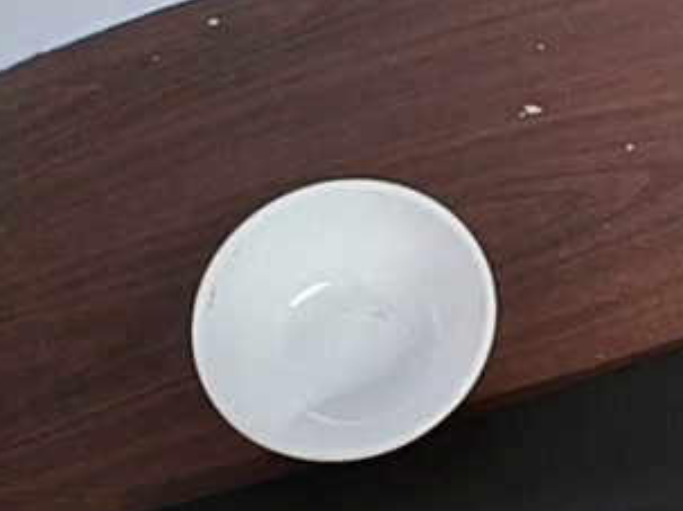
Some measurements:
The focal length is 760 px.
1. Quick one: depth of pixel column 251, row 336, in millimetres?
310 mm
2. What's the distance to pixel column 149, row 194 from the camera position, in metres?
0.405 m
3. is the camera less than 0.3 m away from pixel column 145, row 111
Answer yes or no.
no
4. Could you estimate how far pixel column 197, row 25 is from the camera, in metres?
0.470 m
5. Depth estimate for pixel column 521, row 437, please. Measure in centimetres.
29.4 cm
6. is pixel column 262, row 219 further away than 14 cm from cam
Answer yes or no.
yes
